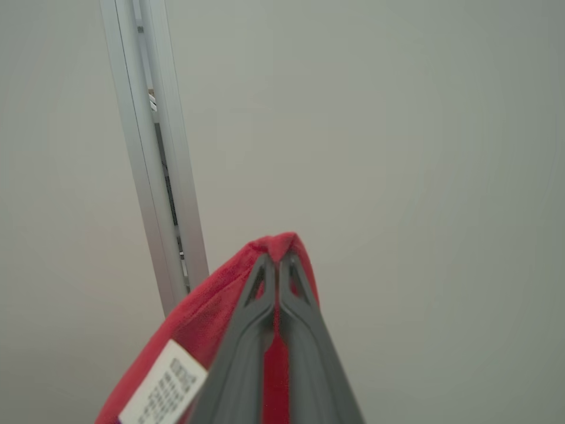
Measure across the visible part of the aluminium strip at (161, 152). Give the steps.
Actual size ≈ 7.4 cm
Edge pixels: (129, 158), (188, 148)
Size in the image = √((188 - 129)² + (158 - 148)²) = 60 px
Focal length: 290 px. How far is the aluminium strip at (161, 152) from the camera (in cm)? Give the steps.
Distance from the camera = focal length · actual size / size in the image = 290 · 7.4 / 60 = 35.8 cm
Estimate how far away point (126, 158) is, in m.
0.36
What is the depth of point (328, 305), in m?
0.42
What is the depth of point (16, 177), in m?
0.36
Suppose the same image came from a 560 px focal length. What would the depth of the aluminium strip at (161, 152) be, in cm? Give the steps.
Distance from the camera = focal length · actual size / size in the image = 560 · 7.4 / 60 = 69.1 cm
